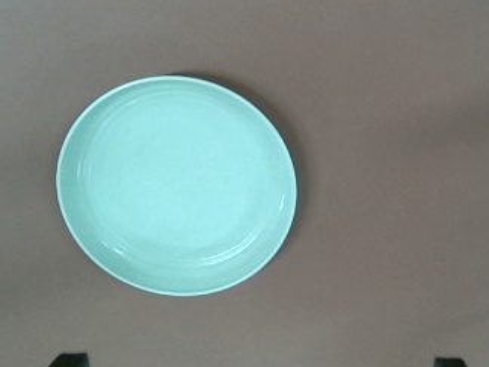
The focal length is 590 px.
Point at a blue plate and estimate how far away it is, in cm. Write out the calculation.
Location: (175, 174)
Opposite edges: (57, 170), (295, 200)
Size in pixels = √((295 − 57)² + (200 − 170)²) = 240 px
Real size ≈ 19.7 cm
Distance from the camera = focal length × real size ÷ size in pixels = 590 × 19.7 ÷ 240 = 48.4 cm
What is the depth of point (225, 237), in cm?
52.0
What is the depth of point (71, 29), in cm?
46.0
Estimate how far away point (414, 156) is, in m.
0.503
